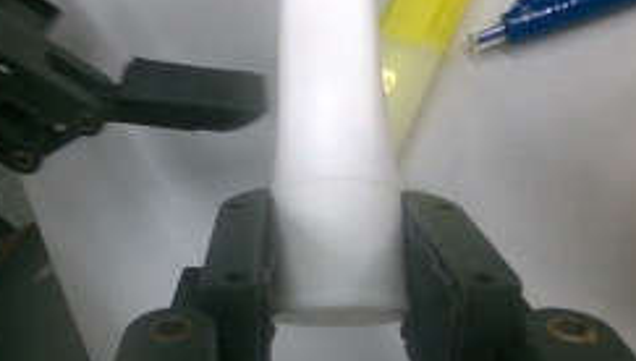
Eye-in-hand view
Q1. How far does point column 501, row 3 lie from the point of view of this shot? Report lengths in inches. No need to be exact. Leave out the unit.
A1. 8

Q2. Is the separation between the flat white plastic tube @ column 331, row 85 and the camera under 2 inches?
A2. No.

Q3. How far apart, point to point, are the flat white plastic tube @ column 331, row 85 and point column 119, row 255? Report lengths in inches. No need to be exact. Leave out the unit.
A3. 5

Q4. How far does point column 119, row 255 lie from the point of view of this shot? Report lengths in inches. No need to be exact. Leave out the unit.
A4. 8

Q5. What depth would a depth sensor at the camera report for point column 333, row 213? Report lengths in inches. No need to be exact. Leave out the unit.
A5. 3

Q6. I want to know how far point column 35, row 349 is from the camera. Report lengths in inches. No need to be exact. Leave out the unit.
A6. 11

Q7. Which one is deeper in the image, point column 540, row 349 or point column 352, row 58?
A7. point column 352, row 58

